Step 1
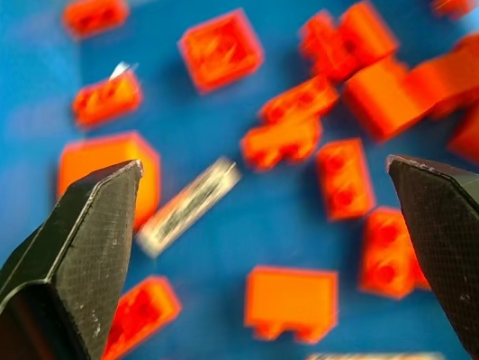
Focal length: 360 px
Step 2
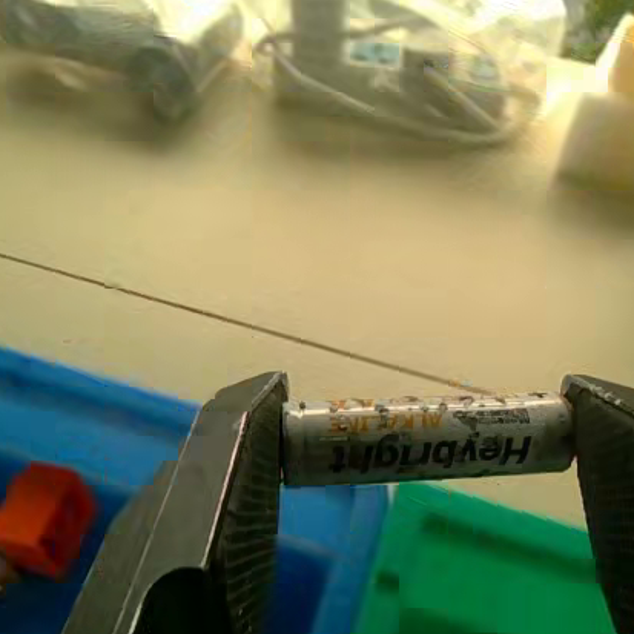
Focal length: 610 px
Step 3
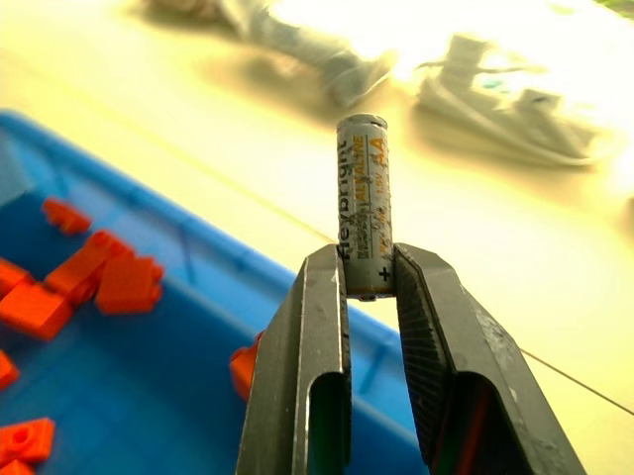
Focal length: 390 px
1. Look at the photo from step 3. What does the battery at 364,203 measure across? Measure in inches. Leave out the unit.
0.5
